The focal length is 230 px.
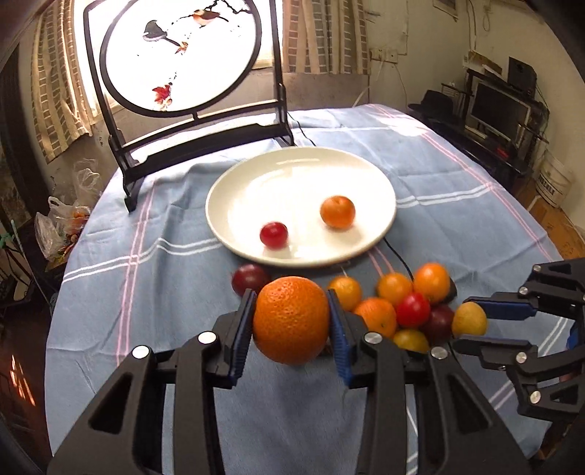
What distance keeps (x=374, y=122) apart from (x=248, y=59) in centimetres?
40.0

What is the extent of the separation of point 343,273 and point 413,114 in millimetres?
1358

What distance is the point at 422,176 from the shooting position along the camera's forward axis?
363 mm

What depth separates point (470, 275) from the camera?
8.19 inches

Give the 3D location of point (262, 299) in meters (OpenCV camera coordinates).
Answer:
(-0.013, 0.028, 0.104)

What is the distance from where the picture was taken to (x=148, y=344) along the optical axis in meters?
0.182

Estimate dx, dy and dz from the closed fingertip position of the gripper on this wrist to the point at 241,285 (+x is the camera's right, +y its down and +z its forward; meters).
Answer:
(-0.044, 0.007, 0.072)

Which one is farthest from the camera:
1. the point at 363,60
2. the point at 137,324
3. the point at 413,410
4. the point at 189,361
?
the point at 363,60

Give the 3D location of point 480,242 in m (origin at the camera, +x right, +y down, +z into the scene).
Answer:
(0.287, 0.004, 0.247)

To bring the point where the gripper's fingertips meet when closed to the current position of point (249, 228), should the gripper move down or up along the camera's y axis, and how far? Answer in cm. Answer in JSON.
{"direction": "up", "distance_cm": 5.0}

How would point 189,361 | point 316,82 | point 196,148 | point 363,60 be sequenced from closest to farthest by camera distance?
point 189,361
point 196,148
point 363,60
point 316,82

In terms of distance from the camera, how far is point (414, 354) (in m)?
0.071

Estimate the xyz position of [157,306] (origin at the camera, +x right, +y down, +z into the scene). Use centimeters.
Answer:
(-14.2, 7.1, 20.4)

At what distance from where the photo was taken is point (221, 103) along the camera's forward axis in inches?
35.90

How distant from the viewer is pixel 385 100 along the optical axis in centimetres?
102.3

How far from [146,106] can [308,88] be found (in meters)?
0.925

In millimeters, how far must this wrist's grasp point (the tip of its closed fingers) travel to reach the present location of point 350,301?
80

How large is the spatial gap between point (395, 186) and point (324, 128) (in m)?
0.279

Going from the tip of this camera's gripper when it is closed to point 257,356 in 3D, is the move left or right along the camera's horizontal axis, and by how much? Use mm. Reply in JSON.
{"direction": "left", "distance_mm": 28}

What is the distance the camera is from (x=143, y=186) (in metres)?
0.395

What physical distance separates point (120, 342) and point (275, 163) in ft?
1.167

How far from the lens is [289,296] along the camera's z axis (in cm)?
9.9

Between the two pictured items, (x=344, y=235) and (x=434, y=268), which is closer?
(x=434, y=268)

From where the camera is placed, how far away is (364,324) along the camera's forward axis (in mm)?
89

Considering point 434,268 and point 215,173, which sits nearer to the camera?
point 434,268

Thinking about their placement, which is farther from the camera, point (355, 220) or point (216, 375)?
point (355, 220)

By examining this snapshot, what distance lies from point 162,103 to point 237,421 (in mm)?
470
